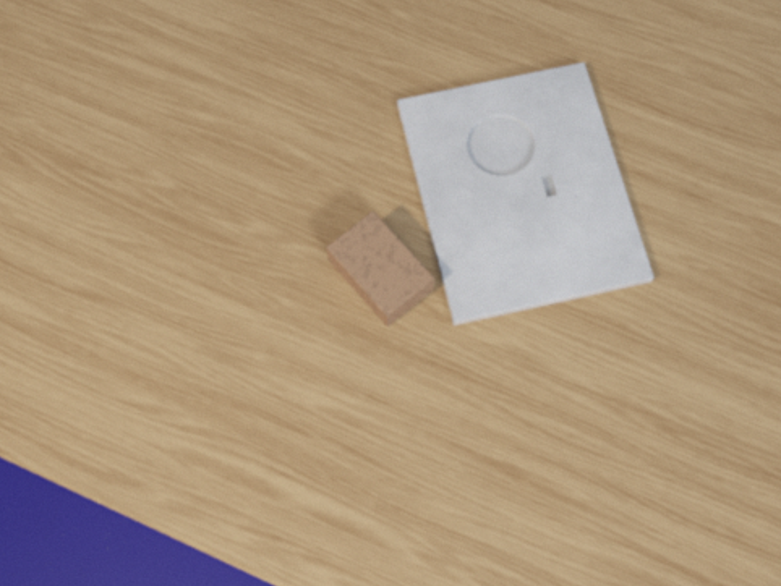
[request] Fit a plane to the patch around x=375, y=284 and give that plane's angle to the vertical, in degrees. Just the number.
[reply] 89
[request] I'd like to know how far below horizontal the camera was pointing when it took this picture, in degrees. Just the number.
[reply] 72
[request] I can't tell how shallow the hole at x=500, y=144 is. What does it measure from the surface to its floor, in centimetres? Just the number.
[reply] 0.5
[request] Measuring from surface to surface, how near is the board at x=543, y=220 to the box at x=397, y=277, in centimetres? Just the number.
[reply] 0.9
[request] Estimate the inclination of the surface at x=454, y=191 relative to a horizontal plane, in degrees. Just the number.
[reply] 0
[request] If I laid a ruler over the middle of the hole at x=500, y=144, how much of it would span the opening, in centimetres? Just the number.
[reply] 5.2
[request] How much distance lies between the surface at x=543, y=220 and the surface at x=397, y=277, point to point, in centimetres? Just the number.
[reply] 12.1
